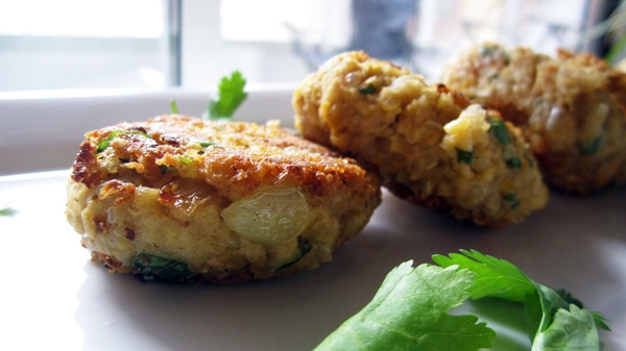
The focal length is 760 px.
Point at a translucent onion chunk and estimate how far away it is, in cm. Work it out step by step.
Position in the image: (269, 216)
Endpoints: (224, 221), (308, 210)
Apparent span = √((308 - 224)² + (221 - 210)²) = 85 px
Real span ≈ 1.6 cm
Depth = focal length × real span / apparent span = 760 × 1.6 / 85 = 14.3 cm
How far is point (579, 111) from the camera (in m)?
0.211
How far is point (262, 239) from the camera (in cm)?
14.5
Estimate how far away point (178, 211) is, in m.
0.141
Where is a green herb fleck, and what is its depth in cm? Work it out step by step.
Position in the image: (159, 268)
Endpoints: (130, 264), (192, 274)
Apparent span = √((192 - 130)² + (274 - 264)²) = 63 px
Real span ≈ 1.2 cm
Depth = focal length × real span / apparent span = 760 × 1.2 / 63 = 14.5 cm
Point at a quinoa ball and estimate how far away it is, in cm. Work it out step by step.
Position in the image: (422, 140)
Endpoints: (305, 79), (545, 204)
Apparent span = √((545 - 305)² + (204 - 79)²) = 271 px
Real span ≈ 6.3 cm
Depth = focal length × real span / apparent span = 760 × 6.3 / 271 = 17.7 cm
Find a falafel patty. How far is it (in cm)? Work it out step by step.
Position in the image: (213, 200)
Endpoints: (69, 194), (379, 203)
Apparent span = √((379 - 69)² + (203 - 194)²) = 310 px
Real span ≈ 5.9 cm
Depth = focal length × real span / apparent span = 760 × 5.9 / 310 = 14.5 cm
